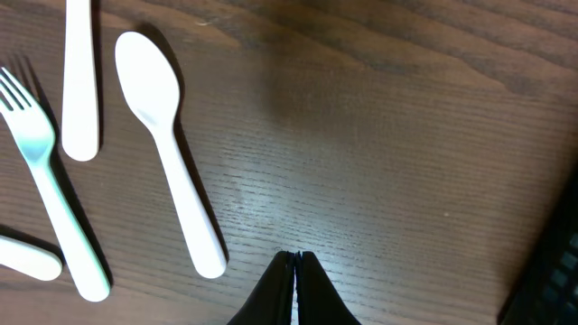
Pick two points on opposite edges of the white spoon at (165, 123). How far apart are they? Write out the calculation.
True size ~ 16.0 cm
Edge pixels: (128, 31), (224, 271)
Apparent size = sqrt((224 - 128)**2 + (271 - 31)**2) = 258 px
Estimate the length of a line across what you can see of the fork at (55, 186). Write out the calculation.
True size ~ 16.1 cm
Edge pixels: (4, 68), (103, 298)
Apparent size = sqrt((103 - 4)**2 + (298 - 68)**2) = 250 px
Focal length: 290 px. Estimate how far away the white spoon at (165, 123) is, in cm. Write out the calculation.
Depth = focal length * true size / apparent size = 290 * 16.0 / 258 = 18.0 cm
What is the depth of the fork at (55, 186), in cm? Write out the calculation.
Depth = focal length * true size / apparent size = 290 * 16.1 / 250 = 18.7 cm
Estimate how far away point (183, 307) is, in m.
0.213
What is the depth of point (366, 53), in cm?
17.2
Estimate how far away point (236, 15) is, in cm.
16.8
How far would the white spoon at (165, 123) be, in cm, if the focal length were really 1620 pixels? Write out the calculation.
Depth = focal length * true size / apparent size = 1620 * 16.0 / 258 = 100.5 cm
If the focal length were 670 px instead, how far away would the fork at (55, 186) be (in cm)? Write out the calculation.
Depth = focal length * true size / apparent size = 670 * 16.1 / 250 = 43.1 cm
